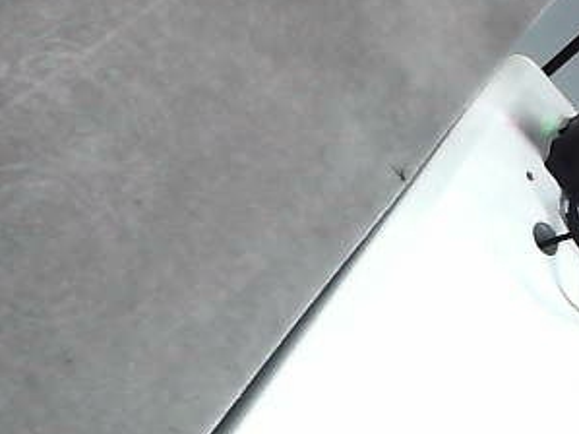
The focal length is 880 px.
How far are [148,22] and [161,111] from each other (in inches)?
1.71

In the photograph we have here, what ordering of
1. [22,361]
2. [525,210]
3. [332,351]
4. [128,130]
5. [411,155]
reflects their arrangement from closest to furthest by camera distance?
[22,361] → [128,130] → [332,351] → [411,155] → [525,210]

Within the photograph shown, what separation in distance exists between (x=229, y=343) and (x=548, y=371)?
0.201 m

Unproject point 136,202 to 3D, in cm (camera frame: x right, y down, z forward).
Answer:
(-6.3, -0.6, 35.8)

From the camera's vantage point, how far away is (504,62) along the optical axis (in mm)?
547

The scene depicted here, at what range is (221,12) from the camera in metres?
0.424

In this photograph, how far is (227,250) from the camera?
1.233ft

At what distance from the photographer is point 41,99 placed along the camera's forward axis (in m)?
0.350

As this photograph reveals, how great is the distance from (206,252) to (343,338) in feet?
0.258

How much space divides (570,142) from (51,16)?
0.308 m

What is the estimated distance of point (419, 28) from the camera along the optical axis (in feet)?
1.660

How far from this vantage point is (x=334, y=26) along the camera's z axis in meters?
0.466

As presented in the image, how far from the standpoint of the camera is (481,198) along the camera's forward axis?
1.609 ft

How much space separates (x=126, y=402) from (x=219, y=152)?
4.84 inches

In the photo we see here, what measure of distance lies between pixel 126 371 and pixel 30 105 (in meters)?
0.111

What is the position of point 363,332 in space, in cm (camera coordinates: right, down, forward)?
(3.4, 5.4, 40.8)

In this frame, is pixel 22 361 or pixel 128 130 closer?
pixel 22 361

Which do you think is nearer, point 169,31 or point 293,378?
point 293,378

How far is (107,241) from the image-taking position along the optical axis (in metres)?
0.344

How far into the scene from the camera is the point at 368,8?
0.486 metres

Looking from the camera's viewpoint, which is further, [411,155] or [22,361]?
[411,155]

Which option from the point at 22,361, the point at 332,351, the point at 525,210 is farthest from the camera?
the point at 525,210

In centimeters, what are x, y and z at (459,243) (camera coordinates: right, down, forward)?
(8.9, 1.4, 46.8)
